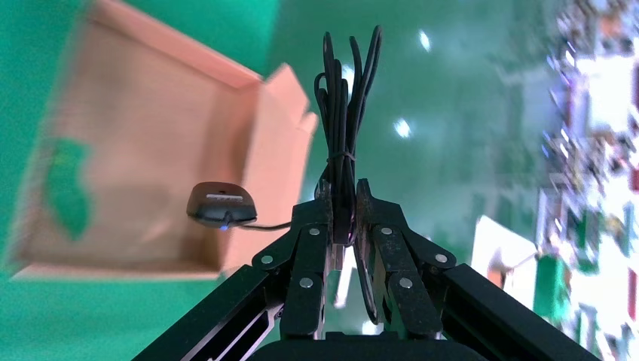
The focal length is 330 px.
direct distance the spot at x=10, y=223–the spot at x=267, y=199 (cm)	25.1
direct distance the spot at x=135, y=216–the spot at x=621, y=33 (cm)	357.2
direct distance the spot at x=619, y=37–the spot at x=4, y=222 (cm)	364.7
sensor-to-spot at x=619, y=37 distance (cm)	255.2
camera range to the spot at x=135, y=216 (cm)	33.2
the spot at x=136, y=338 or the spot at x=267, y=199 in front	spot at x=136, y=338
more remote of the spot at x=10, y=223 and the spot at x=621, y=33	spot at x=621, y=33
